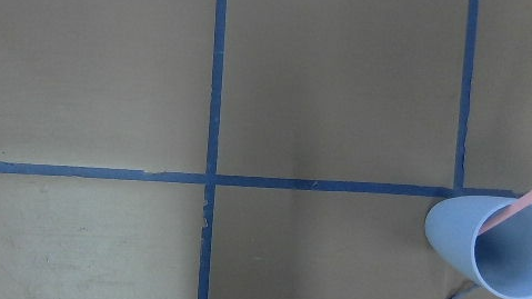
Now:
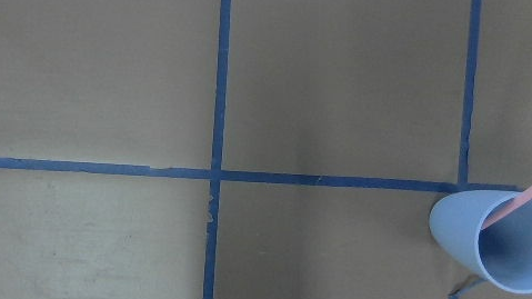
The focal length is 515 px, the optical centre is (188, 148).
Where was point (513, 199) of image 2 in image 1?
[510, 205]
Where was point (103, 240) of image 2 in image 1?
[97, 245]
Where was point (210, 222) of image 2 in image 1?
[205, 228]
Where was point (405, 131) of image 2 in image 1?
[402, 136]
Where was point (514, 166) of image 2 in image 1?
[511, 170]
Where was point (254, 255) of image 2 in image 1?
[250, 260]
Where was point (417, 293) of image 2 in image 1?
out of view
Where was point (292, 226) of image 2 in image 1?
[288, 231]
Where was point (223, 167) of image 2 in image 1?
[218, 171]
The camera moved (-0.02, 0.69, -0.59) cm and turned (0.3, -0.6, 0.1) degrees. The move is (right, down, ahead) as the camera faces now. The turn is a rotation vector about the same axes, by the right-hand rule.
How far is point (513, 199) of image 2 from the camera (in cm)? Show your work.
In image 1: (510, 205)
Lens distortion: small
Without the rotation = (510, 205) rotated by (-0.3, 0.6, -0.1) degrees = (518, 208)
Shift in y = 208 - 199 = 9 px, too small to triangulate
Depth by eye ~ 41.4 cm
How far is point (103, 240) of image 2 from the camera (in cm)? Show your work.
In image 1: (97, 245)
Lens distortion: small
Without the rotation = (97, 245) rotated by (-0.3, 0.6, -0.1) degrees = (103, 248)
Shift in y = 248 - 240 = 8 px, too small to triangulate
Depth by eye ~ 50.3 cm
